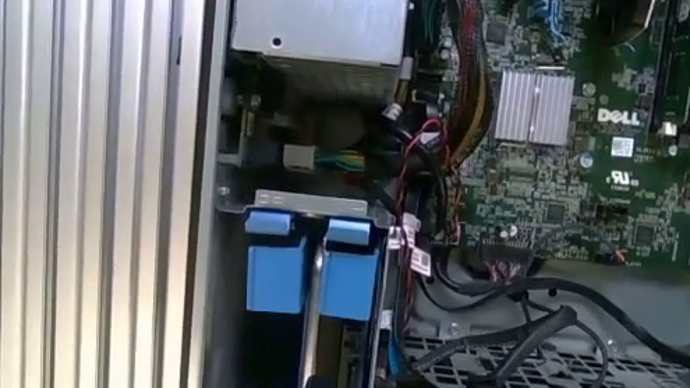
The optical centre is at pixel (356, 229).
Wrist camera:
Roughly where is the blue clip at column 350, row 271 relative to the camera, in m? Use x forward, y right, z down for the axes and give x, y, z.
(0.218, -0.003, 0.017)
